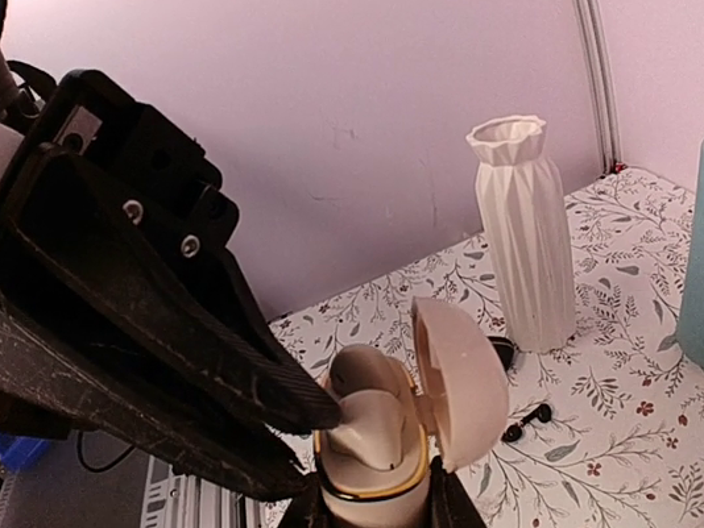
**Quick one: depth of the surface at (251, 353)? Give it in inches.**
2.9 inches.

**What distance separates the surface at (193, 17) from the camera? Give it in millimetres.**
523 millimetres.

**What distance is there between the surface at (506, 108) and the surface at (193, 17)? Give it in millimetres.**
494 millimetres.

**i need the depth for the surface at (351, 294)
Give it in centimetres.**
67.4 centimetres.

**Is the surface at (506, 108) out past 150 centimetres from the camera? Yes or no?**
No.

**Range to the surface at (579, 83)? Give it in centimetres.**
66.1 centimetres.

